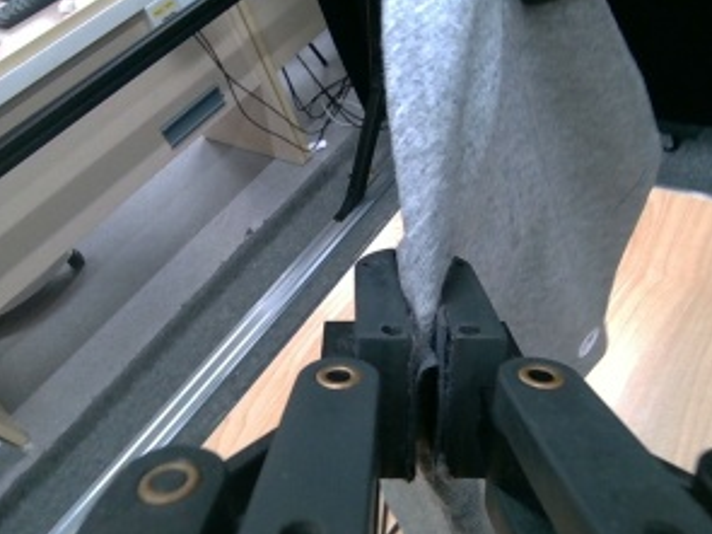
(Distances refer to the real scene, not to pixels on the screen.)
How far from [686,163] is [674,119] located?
0.370ft

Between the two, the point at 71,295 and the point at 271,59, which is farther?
the point at 71,295

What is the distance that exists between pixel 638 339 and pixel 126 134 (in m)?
1.235

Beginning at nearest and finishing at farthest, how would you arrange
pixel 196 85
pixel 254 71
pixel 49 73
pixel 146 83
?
1. pixel 49 73
2. pixel 146 83
3. pixel 196 85
4. pixel 254 71

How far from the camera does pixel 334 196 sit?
1.606 m

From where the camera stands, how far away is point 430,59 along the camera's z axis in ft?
0.288

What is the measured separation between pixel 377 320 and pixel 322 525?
0.139 feet

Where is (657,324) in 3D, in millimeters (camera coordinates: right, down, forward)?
(254, 49, 440)

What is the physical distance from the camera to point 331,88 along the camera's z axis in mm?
1976

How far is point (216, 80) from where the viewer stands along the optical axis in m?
1.428

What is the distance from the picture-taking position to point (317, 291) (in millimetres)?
1384

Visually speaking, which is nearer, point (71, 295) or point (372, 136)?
point (372, 136)

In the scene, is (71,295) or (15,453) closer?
(15,453)

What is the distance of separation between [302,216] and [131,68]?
0.730 metres

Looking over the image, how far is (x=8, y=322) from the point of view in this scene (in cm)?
165.3

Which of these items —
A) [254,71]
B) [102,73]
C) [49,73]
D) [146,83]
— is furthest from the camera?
[254,71]

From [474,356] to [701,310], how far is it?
44.8 centimetres

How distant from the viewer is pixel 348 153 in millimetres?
1721

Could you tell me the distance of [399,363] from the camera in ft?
0.269

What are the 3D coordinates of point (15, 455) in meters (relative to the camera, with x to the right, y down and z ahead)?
(-0.844, 0.466, 1.290)

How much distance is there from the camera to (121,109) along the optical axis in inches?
49.66

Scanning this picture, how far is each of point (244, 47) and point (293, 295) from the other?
2.341 feet

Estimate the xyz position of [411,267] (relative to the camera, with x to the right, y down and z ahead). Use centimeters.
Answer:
(1.0, 0.0, 9.4)
